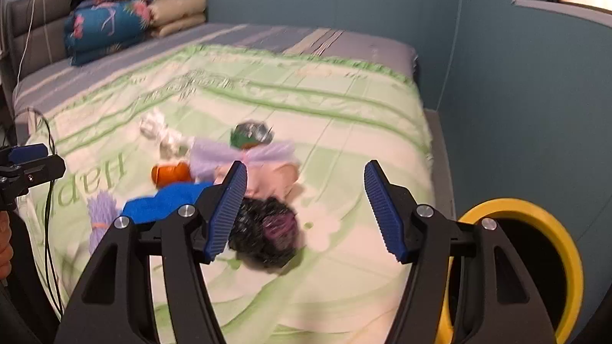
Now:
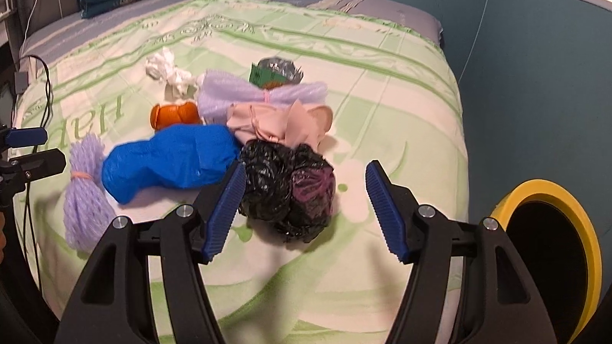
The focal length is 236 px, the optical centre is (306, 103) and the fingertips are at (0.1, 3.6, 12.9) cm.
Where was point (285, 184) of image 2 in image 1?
[259, 227]
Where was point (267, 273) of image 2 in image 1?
[253, 291]
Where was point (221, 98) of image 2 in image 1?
[208, 160]
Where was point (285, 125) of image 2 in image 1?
[257, 183]
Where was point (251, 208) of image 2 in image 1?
[237, 244]
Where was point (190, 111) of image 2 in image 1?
[184, 170]
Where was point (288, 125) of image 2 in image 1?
[259, 183]
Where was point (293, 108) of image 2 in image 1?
[263, 169]
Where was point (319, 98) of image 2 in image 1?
[287, 154]
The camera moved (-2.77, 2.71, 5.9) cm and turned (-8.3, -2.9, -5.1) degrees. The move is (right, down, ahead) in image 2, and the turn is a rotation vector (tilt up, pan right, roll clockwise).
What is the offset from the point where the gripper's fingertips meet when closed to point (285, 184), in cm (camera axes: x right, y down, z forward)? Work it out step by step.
In image 1: (259, 227)
Lens distortion: too large to triangulate
Depth ≈ 14.7 cm
Right of the camera ≈ -1.3 cm
Down from the camera ≈ 5.3 cm
From the fingertips = (right, down, depth) - fingertips = (-1.3, 5.3, 14.7) - (0.1, 3.6, 12.9) = (-1.4, 1.7, 1.8) cm
Between the fingers? no
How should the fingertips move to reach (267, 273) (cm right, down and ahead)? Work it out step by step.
In image 1: (253, 291)
Lens distortion: too large to triangulate
Depth ≈ 13.5 cm
Right of the camera ≈ -2.8 cm
Down from the camera ≈ 12.1 cm
From the fingertips = (right, down, depth) - fingertips = (-2.8, 12.1, 13.5) - (0.1, 3.6, 12.9) = (-2.9, 8.5, 0.6) cm
Between the fingers? no
